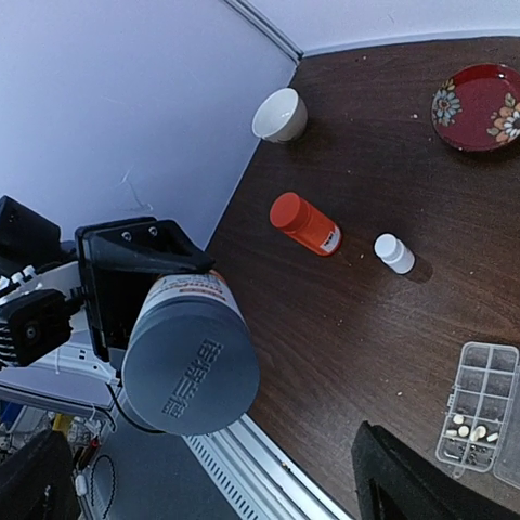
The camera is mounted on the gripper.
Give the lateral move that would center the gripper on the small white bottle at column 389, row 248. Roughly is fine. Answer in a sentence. The left-right offset of the small white bottle at column 389, row 248 with respect to the end effector is 21 centimetres right.
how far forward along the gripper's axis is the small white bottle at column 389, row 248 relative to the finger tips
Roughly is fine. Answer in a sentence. Moving straight along its axis, the tool tip reaches the level of the small white bottle at column 389, row 248 after 30 centimetres.
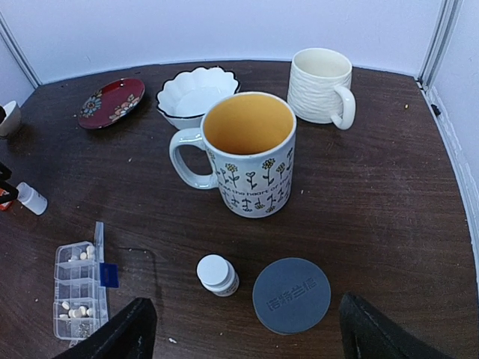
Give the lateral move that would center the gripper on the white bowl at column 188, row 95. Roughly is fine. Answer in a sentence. The left-right offset of the white bowl at column 188, row 95 with respect to the end effector is 10 centimetres left.
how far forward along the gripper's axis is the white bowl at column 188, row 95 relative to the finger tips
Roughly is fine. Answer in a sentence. Moving straight along its axis, the tool tip reaches the level of the white bowl at column 188, row 95 after 39 centimetres.
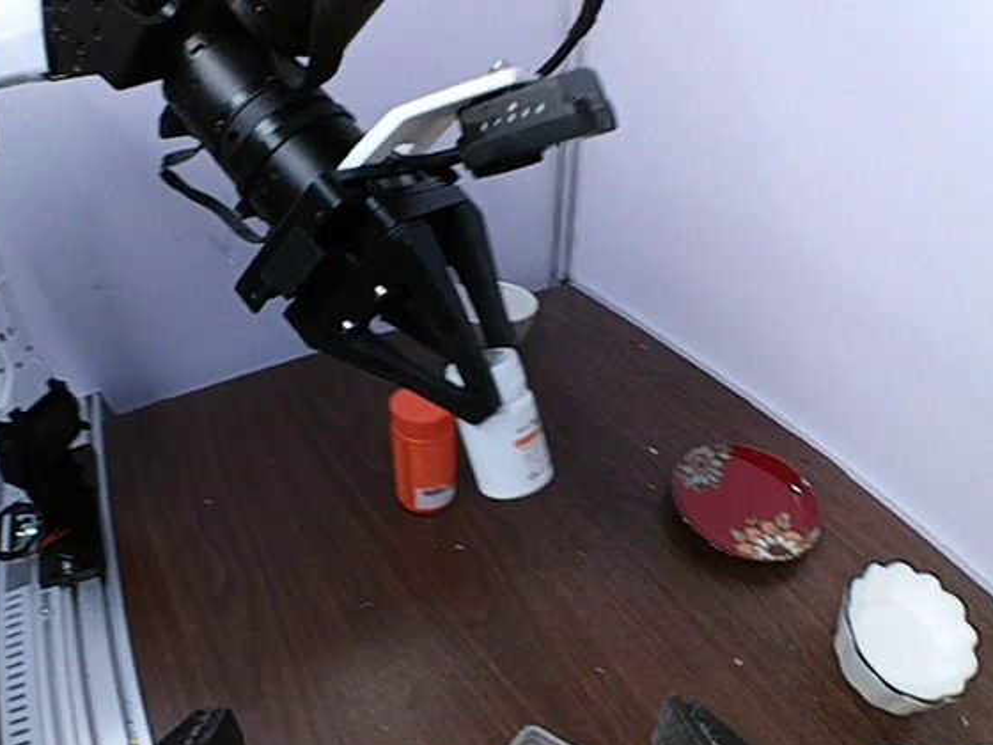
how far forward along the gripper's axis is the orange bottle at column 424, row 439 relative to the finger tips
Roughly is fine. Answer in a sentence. Moving straight along its axis, the tool tip reaches the level of the orange bottle at column 424, row 439 after 38 centimetres.
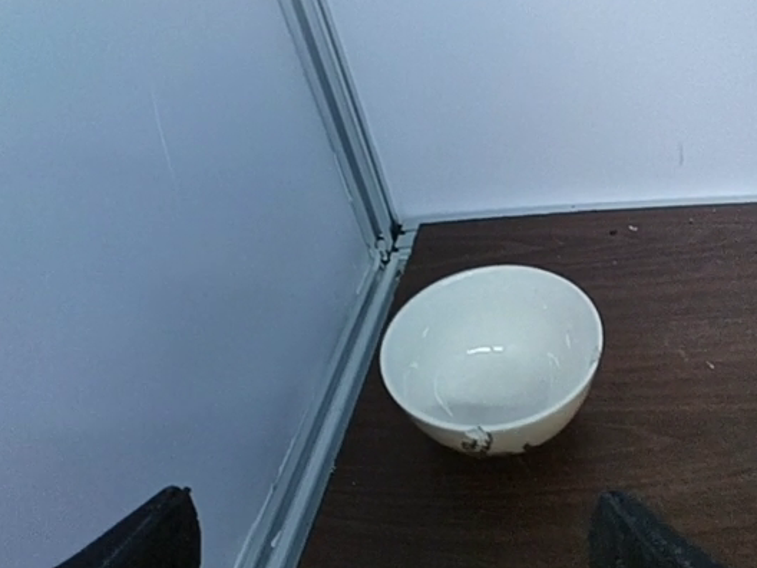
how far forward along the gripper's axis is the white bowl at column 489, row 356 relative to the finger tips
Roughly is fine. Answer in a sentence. Moving straight along its axis, the tool tip reaches the level of the white bowl at column 489, row 356 after 18 centimetres.
